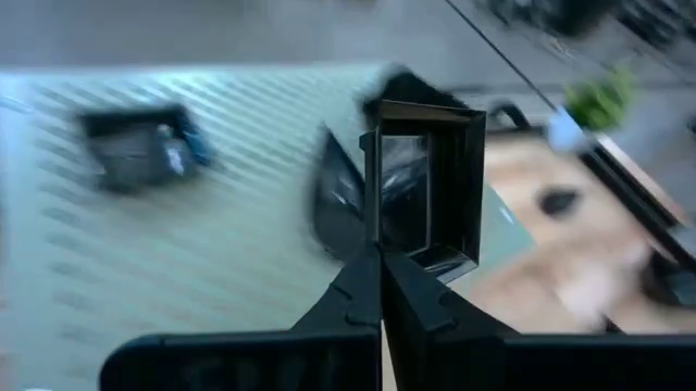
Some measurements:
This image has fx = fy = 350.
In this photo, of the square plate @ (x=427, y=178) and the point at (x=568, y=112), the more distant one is the point at (x=568, y=112).
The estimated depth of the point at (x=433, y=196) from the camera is 144 millimeters.
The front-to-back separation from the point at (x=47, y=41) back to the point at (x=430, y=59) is 1085 millimeters.
